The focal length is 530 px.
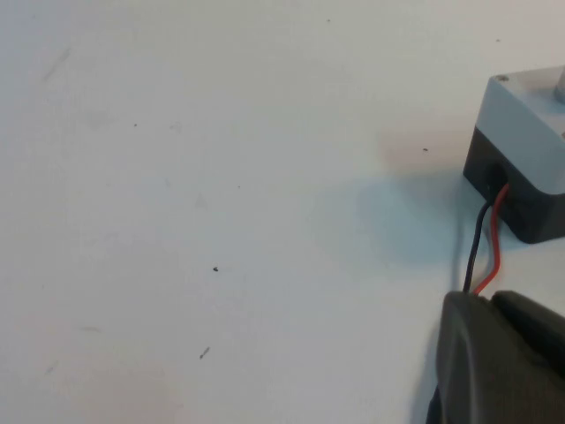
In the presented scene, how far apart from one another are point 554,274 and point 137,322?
8.65 inches

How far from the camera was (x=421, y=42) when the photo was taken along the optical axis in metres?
0.497

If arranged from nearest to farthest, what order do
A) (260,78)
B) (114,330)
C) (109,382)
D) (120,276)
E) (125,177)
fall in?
(109,382) < (114,330) < (120,276) < (125,177) < (260,78)

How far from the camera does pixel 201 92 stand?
439 millimetres

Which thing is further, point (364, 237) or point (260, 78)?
point (260, 78)

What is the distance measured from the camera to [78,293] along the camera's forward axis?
0.932 ft

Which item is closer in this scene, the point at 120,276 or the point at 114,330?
the point at 114,330

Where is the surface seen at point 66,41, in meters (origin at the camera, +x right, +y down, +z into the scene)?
(-0.201, -0.169, 0.515)

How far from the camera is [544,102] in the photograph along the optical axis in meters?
0.282

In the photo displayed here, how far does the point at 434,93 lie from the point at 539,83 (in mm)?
136

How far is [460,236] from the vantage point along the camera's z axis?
0.309 meters

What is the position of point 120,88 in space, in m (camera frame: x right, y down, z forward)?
(-0.129, -0.108, 0.446)

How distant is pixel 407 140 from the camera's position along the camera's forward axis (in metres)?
0.381

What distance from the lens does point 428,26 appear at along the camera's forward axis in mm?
523

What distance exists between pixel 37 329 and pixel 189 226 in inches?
3.87

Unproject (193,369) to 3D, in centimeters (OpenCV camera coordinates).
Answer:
(-3.8, 7.0, 24.8)

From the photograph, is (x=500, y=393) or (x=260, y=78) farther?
(x=260, y=78)

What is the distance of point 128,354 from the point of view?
255 mm

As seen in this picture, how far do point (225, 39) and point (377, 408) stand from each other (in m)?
0.388

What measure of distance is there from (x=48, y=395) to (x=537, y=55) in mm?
460

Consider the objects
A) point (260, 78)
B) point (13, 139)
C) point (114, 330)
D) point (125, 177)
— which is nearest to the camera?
point (114, 330)

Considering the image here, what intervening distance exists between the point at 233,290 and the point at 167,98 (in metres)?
0.212

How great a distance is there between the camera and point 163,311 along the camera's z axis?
0.274m
